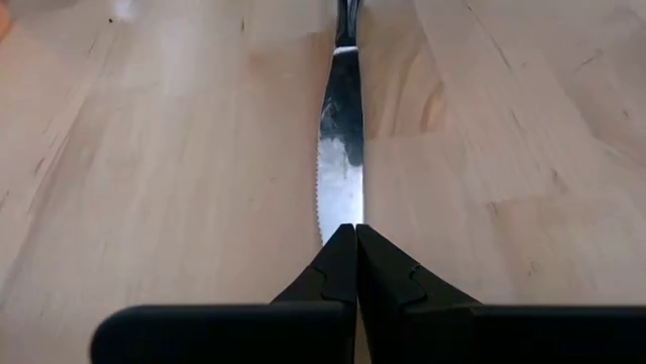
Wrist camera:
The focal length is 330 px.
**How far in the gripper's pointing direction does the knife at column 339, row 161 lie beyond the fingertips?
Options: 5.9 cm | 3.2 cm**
3.2 cm

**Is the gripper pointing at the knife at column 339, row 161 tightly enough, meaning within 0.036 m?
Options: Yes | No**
Yes

